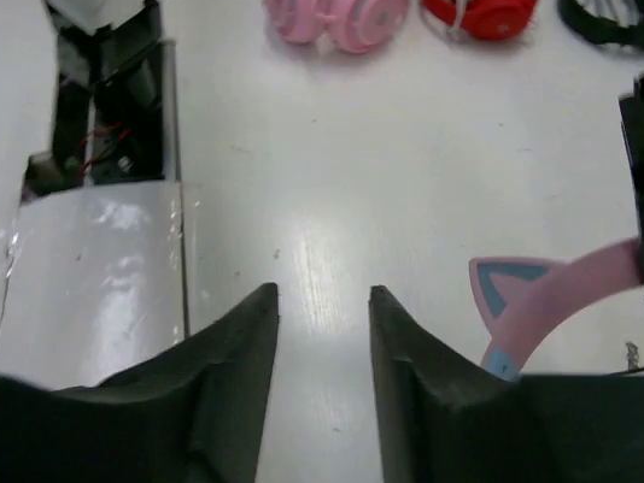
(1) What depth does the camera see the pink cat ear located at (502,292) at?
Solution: I'd estimate 234 millimeters.
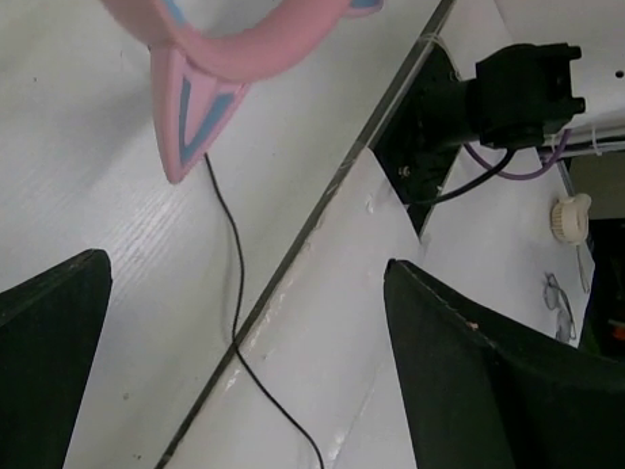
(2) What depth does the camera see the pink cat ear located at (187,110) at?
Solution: I'd estimate 195 millimeters.
